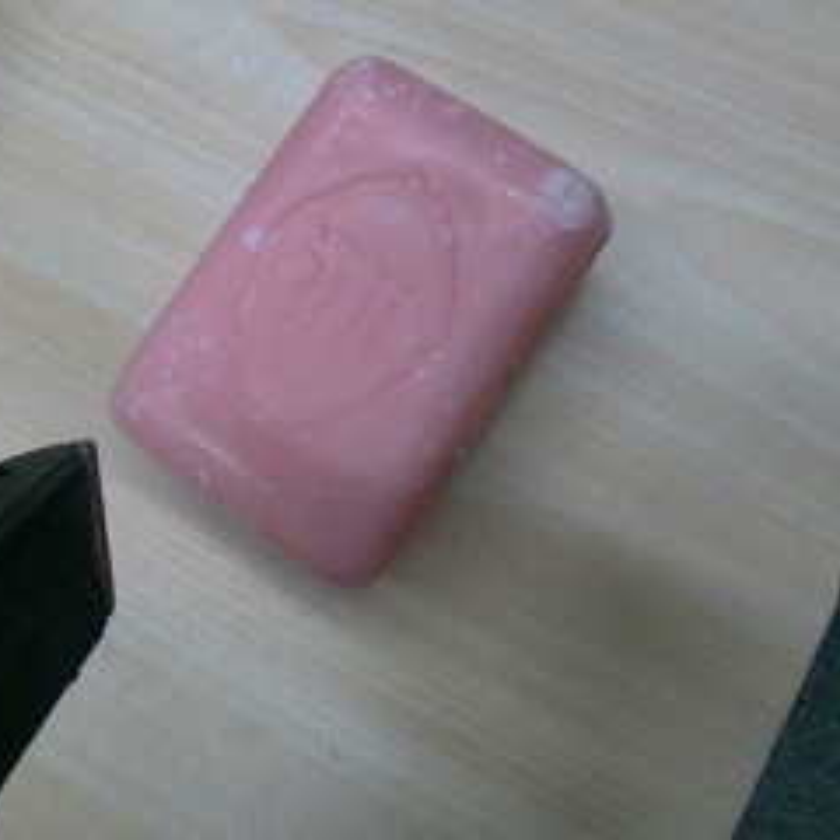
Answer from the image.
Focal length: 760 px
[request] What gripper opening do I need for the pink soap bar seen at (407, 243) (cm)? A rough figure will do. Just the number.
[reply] 5
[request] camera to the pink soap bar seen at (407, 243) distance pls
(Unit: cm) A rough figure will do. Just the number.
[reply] 11
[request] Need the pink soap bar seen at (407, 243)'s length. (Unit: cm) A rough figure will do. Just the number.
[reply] 7
